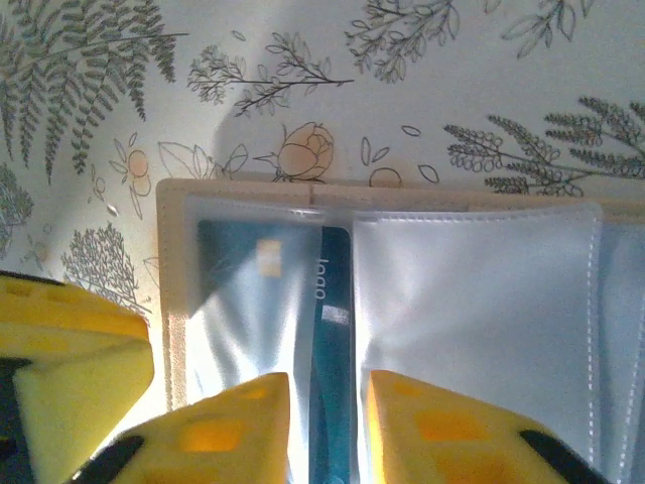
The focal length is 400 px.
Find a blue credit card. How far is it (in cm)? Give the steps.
Pixel: (333, 388)
Edge pixels: (312, 355), (351, 355)
Span in the image = 351 - 312 = 39 px
Physical span: about 1.2 cm
Distance from the camera = focal length * physical span / span in the image = 400 * 1.2 / 39 = 12.3 cm
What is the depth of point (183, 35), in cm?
13.1
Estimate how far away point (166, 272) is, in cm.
14.9
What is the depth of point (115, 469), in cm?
5.7
